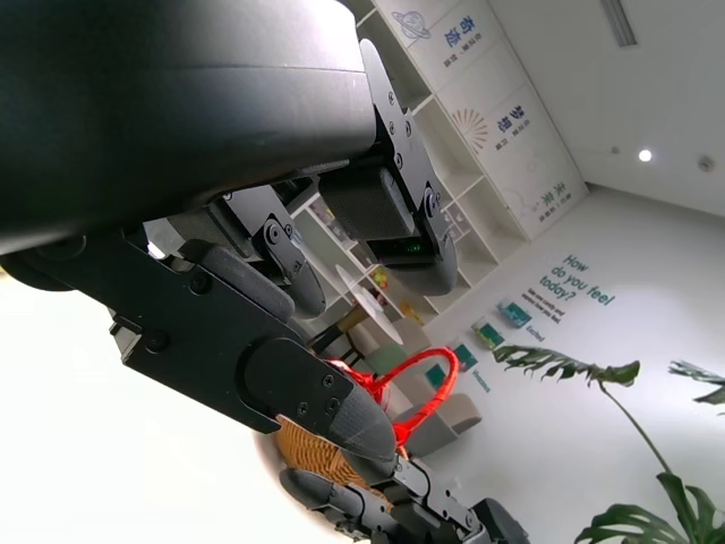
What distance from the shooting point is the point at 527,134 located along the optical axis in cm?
354.5

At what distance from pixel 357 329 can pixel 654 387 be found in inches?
71.39

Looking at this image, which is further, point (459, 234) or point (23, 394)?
point (459, 234)

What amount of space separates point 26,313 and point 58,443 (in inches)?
4.63

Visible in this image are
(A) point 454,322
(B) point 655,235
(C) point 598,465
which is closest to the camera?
(C) point 598,465

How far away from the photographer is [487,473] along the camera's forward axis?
2737 millimetres

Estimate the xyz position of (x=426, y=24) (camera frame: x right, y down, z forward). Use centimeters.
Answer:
(39.8, -171.5, 308.4)

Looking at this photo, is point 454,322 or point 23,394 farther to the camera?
point 454,322

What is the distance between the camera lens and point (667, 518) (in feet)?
6.667

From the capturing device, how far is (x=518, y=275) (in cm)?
372.1

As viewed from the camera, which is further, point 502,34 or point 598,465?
point 502,34

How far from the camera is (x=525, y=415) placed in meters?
2.831

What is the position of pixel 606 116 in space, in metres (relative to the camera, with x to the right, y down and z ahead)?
(1.598, -1.051, 2.995)

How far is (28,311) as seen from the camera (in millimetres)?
356

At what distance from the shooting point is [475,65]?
3.260 m

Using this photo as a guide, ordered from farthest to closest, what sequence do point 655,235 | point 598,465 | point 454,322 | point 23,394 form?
point 454,322 > point 655,235 > point 598,465 > point 23,394

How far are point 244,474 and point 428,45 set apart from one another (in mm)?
3286

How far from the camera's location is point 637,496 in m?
2.156

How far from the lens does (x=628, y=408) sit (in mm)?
2463

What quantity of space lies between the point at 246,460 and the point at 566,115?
3564mm

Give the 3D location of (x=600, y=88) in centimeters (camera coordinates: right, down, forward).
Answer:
(148.1, -117.1, 284.1)

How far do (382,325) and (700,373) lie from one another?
153.4cm

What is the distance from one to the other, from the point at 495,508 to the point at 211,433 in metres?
2.240
